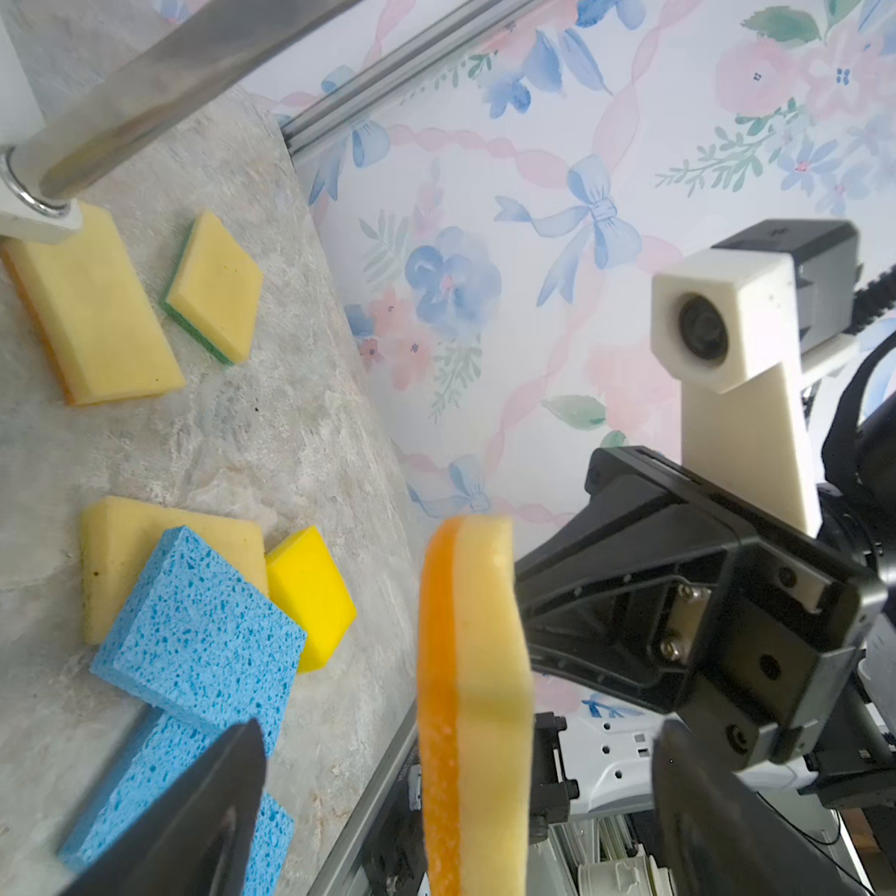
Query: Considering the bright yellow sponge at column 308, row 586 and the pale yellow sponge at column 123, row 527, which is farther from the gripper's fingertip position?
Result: The bright yellow sponge
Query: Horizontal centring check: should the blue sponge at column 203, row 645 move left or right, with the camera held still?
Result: Right
